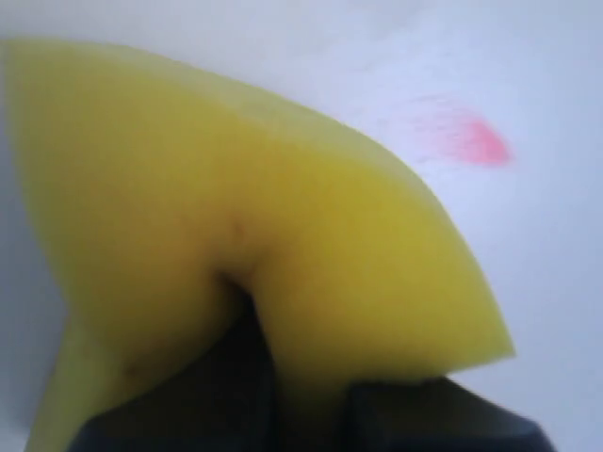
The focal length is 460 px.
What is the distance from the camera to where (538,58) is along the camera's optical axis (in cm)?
12.3

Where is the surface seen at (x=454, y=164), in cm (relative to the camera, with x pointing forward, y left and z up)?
(12.5, -4.1, 1.2)

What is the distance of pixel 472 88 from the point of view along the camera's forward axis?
4.79 inches

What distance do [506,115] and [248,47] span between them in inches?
2.76

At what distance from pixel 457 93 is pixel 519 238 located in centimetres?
4.6

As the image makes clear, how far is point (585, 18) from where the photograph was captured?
0.12m

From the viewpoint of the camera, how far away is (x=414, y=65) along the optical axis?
0.12 m

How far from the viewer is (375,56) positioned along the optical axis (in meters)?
0.12

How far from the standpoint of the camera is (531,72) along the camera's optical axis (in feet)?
0.41

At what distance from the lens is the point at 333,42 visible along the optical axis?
11.4cm

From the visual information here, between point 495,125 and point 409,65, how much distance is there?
0.03 m

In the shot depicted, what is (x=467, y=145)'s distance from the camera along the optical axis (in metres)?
0.12

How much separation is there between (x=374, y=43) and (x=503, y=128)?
4.2cm

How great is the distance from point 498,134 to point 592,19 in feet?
0.12

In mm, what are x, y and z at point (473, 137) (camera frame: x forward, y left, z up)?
(125, -46, 18)

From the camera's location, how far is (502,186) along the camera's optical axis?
0.423 ft

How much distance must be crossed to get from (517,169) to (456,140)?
0.02 metres

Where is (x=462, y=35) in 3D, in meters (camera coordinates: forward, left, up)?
(0.119, -0.041, 0.044)
